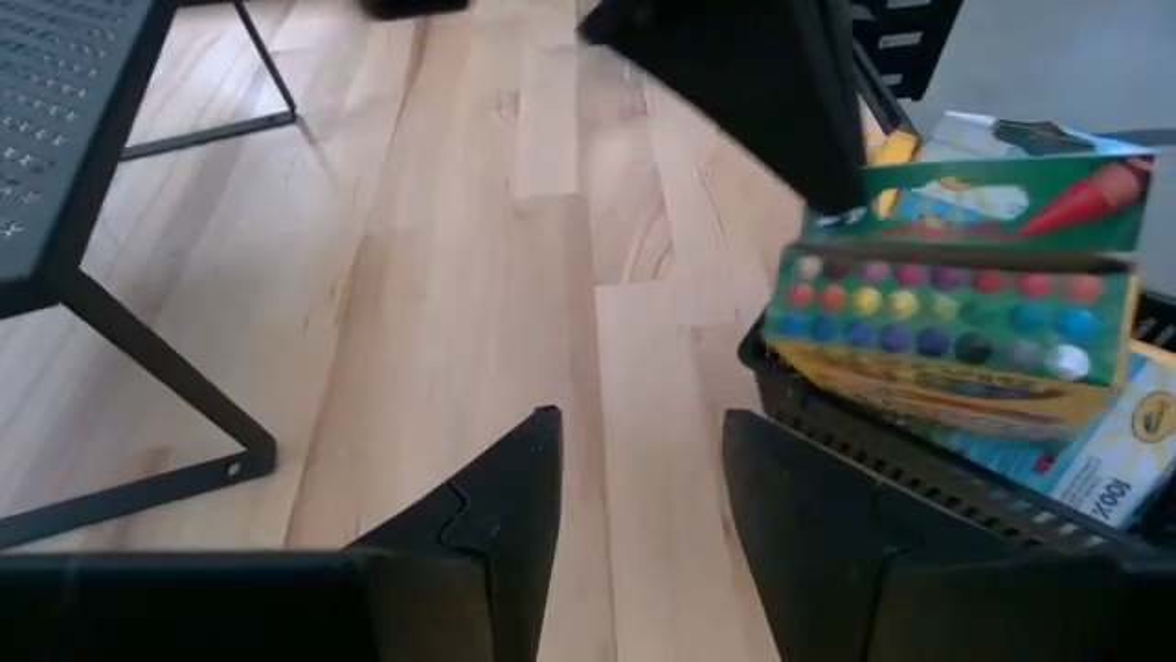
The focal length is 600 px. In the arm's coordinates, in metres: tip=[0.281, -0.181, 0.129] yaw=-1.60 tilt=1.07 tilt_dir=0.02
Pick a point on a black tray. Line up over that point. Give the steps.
Black tray: pixel (969, 490)
Going straight down, the gripper lands at: (655, 643)
Gap right in the image ~ 0.093 m
Gap up in the image ~ 0.023 m
Image right, in the arm's axes = (cos(yaw), sin(yaw)) = (cos(-1.60), sin(-1.60)) = (-0.029, -1.000)
Image up, in the arm's axes = (-sin(yaw), cos(yaw)) = (1.000, -0.029)
Move = gap right * image right + gap up * image up = 0.093 * (-0.029, -1.000) + 0.023 * (1.000, -0.029) = (0.020, -0.094) m
Goal = tip + move = (0.281, -0.181) + (0.020, -0.094) = (0.301, -0.275) m
Length of the move = sqrt(0.020**2 + (-0.094)**2) = 0.096 m
Lined up before moving (within 0.02 m)? 0.096 >= 0.02, so no
